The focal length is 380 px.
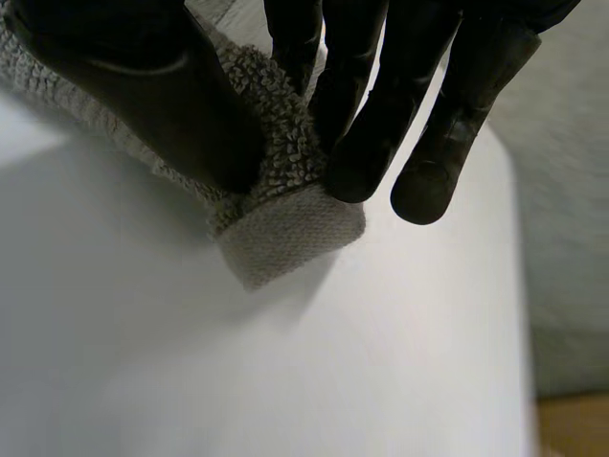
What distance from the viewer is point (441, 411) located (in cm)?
24.0

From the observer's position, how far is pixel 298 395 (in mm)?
168

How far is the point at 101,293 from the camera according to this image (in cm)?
12.5

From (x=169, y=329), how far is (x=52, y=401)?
0.040 meters

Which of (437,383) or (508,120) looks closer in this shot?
(437,383)

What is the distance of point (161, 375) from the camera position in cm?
13.1

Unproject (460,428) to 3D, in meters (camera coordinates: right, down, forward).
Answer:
(0.103, 0.132, 0.249)

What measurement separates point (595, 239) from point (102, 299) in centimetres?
75.3

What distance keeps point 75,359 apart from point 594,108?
2.231 ft

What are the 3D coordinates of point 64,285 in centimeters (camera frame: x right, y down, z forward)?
(-7.6, 1.8, 11.8)

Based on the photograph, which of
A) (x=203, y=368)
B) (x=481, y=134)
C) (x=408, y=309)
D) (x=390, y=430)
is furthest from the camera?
(x=481, y=134)

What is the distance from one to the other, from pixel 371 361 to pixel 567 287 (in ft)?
2.158

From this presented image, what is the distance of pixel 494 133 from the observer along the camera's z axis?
608 millimetres

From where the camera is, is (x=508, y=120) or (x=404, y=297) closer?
(x=404, y=297)

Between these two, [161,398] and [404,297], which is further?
[404,297]

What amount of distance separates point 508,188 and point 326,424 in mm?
448

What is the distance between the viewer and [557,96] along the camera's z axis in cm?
55.0

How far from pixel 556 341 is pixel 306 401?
0.782 metres

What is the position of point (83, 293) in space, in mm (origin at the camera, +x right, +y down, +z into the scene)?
(-72, 21, 121)

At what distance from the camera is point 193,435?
0.434 feet

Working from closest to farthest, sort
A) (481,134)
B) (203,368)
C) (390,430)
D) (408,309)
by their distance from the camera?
(203,368)
(390,430)
(408,309)
(481,134)

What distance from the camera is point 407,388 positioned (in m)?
0.222

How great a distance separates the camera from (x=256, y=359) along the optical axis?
15.8 centimetres
